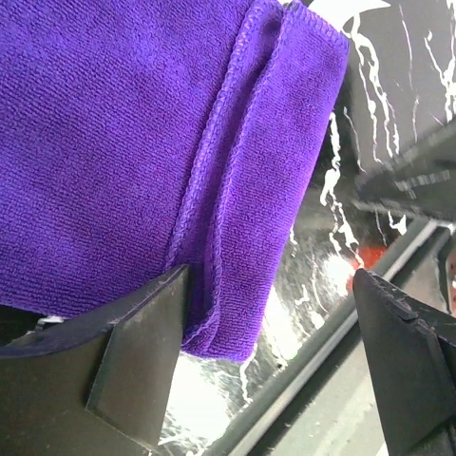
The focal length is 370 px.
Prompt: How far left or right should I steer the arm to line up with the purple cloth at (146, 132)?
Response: left: 4.4 centimetres

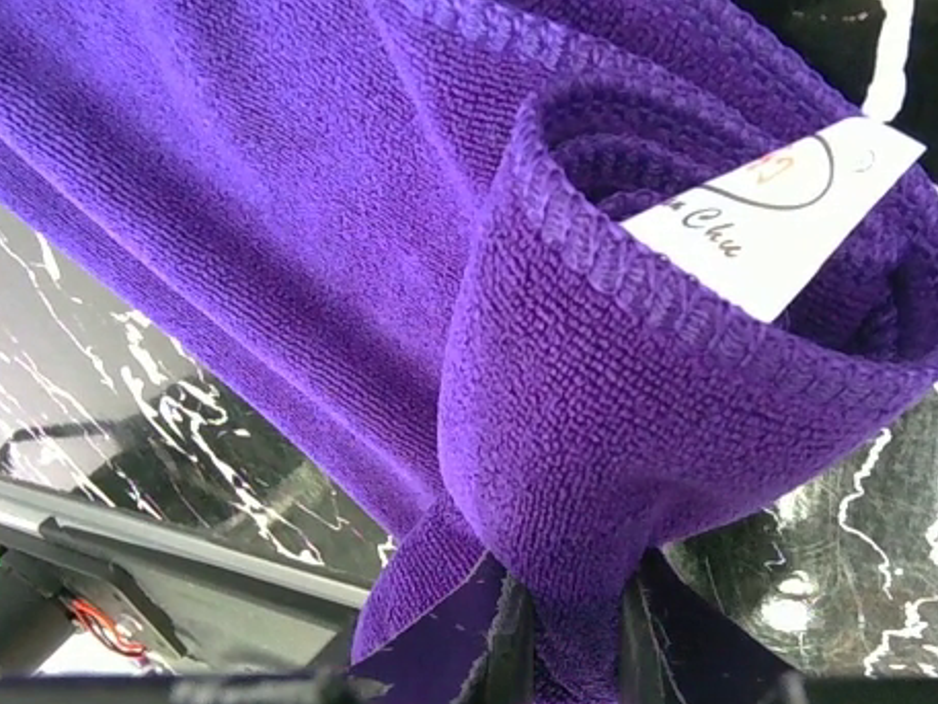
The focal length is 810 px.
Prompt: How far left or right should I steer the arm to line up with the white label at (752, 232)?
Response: right: 2.1 centimetres

